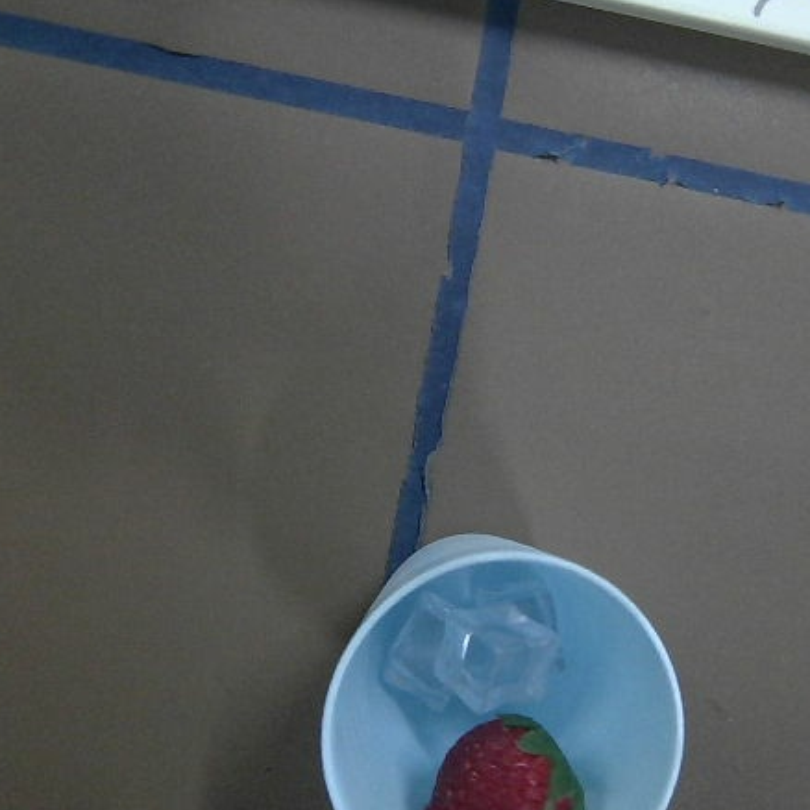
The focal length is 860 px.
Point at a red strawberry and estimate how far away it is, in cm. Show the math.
Position in the image: (507, 785)
Edges: (437, 777), (576, 777)
Size in pixels = 576 - 437 = 139 px
Physical size: about 3.3 cm
Depth = focal length * physical size / size in pixels = 860 * 3.3 / 139 = 20.4 cm
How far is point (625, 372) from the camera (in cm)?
26.7
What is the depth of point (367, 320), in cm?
25.9
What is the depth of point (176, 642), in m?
0.252
